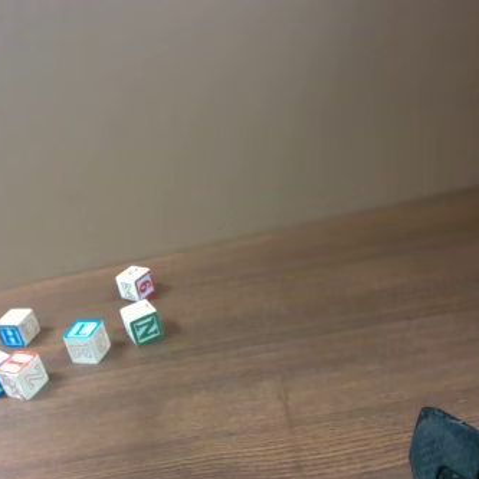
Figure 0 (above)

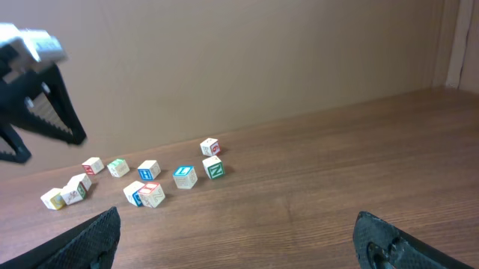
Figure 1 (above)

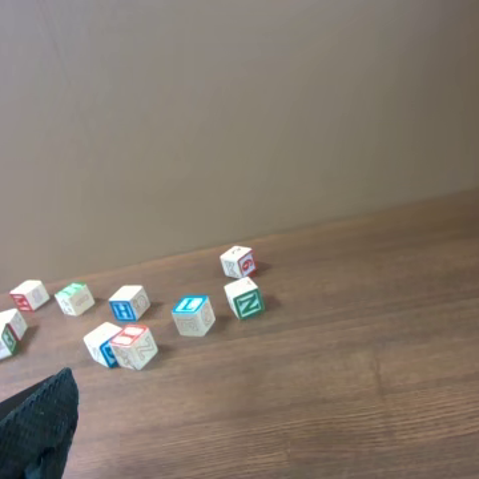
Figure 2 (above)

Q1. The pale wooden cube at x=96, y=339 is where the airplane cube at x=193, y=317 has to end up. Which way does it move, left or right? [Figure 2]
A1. Left

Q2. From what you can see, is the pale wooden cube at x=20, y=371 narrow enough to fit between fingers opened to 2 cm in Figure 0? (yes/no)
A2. No

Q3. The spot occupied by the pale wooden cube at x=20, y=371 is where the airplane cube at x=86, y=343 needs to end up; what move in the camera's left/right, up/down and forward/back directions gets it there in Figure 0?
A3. Left: 5.3 cm, down: 2.1 cm, back: 2.7 cm

